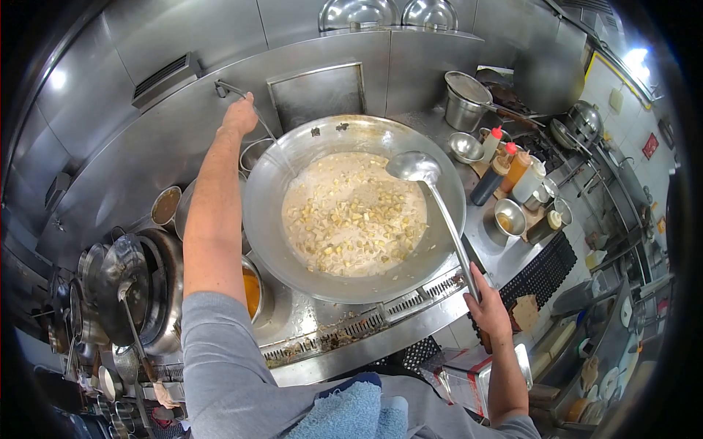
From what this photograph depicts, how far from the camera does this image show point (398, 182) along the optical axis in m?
0.637

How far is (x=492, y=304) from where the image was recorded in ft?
1.103

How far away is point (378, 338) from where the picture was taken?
558 millimetres

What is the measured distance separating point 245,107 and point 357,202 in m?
0.375

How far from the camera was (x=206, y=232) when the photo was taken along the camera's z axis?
0.754 ft

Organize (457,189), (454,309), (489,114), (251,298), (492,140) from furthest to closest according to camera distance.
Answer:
(489,114), (492,140), (251,298), (454,309), (457,189)

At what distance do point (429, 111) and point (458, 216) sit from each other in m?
0.781

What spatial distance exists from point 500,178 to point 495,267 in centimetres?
29.8

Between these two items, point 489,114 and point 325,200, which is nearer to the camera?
point 325,200

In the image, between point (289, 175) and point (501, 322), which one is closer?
point (501, 322)

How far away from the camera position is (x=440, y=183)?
0.569 meters

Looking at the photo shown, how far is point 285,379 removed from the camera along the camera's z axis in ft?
1.642

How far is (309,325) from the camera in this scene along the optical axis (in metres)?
0.638

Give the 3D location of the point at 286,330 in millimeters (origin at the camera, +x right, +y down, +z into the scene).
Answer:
(-171, 339, 631)

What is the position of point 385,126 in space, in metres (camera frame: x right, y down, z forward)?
(0.137, -0.296, 0.642)

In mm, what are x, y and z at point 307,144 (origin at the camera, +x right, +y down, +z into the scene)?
(-104, -240, 658)

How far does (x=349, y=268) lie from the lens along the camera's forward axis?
1.740 feet

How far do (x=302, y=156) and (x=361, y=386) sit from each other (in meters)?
0.619

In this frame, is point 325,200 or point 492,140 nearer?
point 325,200

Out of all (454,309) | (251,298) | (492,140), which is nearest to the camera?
(454,309)

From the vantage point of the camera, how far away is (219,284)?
21.0 centimetres

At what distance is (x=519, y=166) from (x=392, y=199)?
0.563 m

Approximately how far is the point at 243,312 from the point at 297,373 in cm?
44.0
